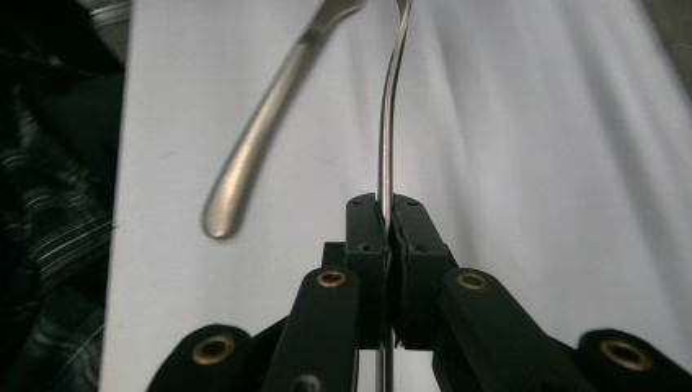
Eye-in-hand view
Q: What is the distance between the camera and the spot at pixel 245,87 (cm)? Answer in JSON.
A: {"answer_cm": 18.9}
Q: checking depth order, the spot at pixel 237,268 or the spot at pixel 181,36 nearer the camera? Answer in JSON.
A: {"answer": "spot at pixel 237,268"}
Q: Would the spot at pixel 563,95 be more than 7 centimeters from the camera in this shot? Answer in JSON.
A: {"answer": true}
